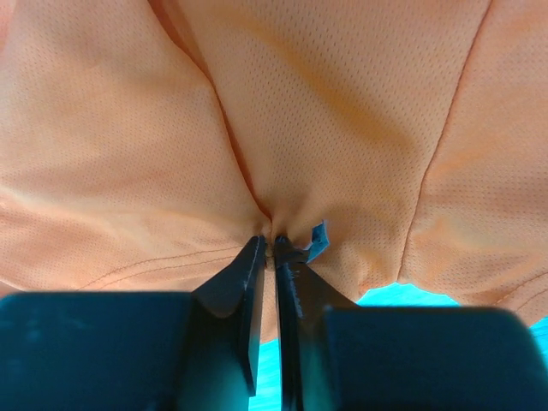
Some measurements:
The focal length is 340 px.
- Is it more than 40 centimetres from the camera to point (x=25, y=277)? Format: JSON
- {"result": false}
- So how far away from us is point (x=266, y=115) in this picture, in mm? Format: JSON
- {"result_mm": 116}
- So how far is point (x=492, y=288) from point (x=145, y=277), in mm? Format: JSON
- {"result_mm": 164}
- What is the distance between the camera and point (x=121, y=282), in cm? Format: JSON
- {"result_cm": 17.8}
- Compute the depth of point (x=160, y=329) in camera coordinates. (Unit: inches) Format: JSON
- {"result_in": 1.3}
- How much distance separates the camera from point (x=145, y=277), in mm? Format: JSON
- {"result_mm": 178}
